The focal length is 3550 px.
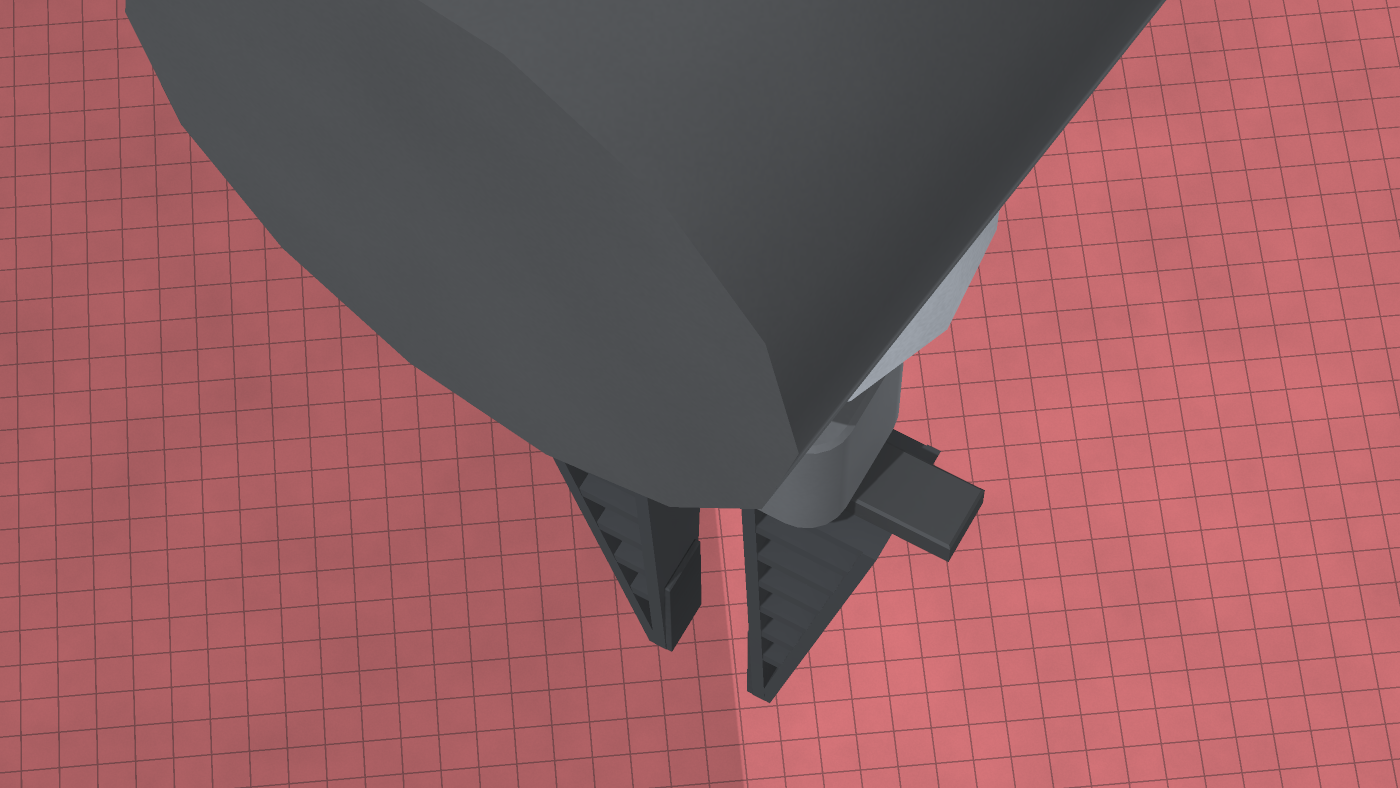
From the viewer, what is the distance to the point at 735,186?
413mm

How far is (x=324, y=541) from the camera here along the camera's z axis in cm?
184.0

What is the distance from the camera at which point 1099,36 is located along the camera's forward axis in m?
0.457

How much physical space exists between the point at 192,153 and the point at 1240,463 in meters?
0.590

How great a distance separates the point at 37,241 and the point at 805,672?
0.481 m

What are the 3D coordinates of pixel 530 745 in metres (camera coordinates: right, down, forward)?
(-0.085, 0.177, 1.791)

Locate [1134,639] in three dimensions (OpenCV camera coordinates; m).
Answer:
(0.222, 0.126, 1.817)

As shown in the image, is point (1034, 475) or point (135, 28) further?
point (1034, 475)

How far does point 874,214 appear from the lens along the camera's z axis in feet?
1.403

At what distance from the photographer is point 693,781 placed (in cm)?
178.3

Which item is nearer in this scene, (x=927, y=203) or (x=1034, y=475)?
(x=927, y=203)

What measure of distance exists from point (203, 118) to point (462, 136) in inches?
2.55

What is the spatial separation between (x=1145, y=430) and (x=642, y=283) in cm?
146.1

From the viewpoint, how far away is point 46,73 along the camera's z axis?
1.962 meters

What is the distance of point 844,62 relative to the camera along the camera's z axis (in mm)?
421

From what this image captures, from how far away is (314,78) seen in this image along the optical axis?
444 mm

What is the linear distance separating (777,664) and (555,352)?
0.217m

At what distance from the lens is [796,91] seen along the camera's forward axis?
0.417 m

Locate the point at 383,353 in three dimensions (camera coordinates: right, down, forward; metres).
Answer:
(-0.168, -0.022, 1.887)

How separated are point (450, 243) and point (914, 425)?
4.656 feet

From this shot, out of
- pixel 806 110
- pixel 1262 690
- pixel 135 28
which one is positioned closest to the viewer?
pixel 806 110

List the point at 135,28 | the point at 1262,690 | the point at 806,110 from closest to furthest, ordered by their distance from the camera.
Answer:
the point at 806,110 < the point at 135,28 < the point at 1262,690

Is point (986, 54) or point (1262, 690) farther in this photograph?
point (1262, 690)
